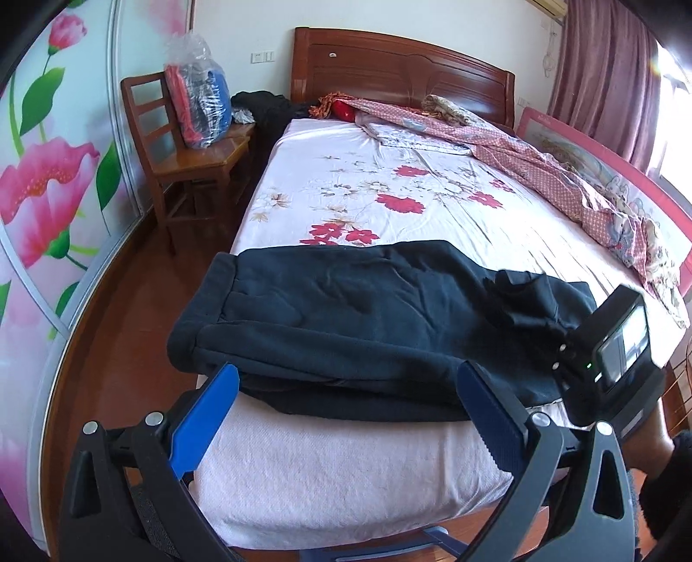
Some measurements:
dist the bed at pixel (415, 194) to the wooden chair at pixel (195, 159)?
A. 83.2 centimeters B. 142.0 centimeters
A
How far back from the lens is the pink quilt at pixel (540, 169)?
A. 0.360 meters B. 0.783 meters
B
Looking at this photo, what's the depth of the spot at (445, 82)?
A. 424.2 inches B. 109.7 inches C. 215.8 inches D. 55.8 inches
D
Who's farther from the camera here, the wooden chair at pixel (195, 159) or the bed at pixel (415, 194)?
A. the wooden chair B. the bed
A
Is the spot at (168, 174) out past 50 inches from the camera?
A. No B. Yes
A
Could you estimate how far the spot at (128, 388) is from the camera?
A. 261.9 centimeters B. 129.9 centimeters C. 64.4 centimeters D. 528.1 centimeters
C
